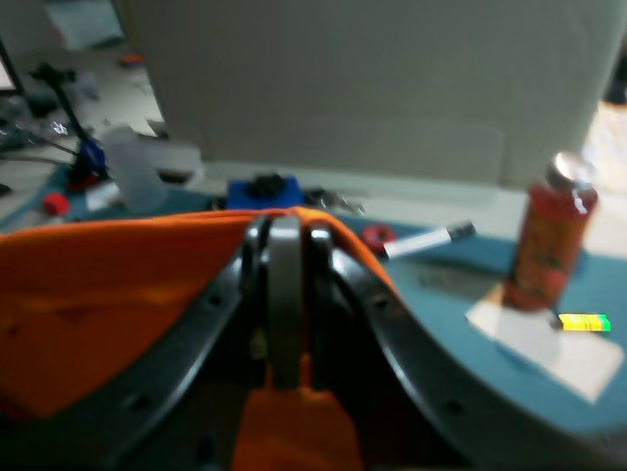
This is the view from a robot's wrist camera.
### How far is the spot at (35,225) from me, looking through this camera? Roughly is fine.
735 millimeters

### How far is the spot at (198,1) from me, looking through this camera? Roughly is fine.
657 millimeters

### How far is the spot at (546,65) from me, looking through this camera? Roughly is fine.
580 millimeters

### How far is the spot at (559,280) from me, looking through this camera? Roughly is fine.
467 millimeters

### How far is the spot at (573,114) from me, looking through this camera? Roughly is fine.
609 millimeters

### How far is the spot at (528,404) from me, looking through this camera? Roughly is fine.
401 millimeters

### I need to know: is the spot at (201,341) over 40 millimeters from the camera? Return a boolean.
true

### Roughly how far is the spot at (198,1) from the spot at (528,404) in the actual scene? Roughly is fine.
708 millimeters

